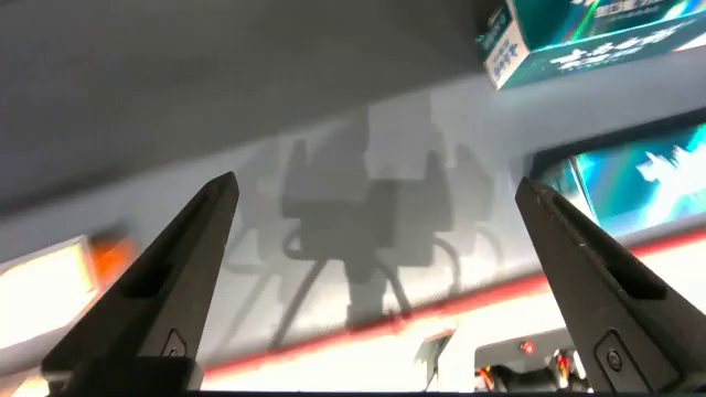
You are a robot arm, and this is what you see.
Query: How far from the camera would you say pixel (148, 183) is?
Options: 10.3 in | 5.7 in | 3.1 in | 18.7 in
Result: 10.3 in
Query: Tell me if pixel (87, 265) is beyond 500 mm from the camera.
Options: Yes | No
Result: No
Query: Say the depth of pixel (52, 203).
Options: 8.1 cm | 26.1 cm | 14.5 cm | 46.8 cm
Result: 26.1 cm
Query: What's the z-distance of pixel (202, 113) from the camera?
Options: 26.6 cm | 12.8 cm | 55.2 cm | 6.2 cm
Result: 26.6 cm
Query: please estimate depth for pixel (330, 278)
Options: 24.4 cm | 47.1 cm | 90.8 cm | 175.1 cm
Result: 24.4 cm
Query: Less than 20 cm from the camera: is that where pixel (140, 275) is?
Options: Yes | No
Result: Yes
